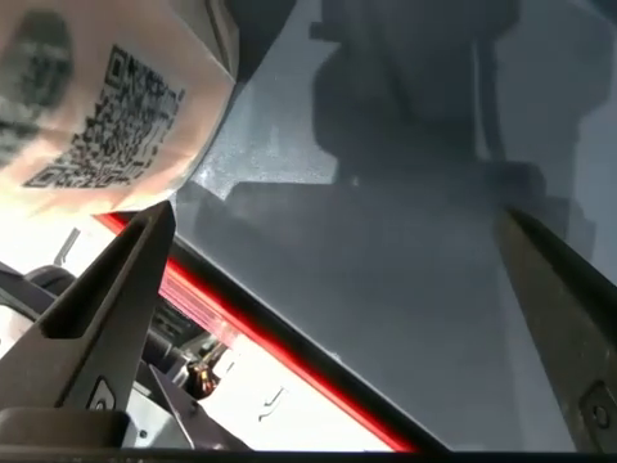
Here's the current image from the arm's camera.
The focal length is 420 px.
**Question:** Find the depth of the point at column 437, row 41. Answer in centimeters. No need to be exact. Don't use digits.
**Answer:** Thirteen centimetres

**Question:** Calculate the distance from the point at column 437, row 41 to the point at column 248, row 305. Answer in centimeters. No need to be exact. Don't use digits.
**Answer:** Eleven centimetres

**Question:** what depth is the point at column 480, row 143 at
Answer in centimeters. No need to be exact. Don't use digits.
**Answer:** Thirteen centimetres

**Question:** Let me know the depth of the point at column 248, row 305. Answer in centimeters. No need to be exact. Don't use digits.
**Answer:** Fifteen centimetres

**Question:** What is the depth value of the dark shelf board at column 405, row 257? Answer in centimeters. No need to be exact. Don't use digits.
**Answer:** Fourteen centimetres

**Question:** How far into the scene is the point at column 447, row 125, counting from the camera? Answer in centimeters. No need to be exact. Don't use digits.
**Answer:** Thirteen centimetres

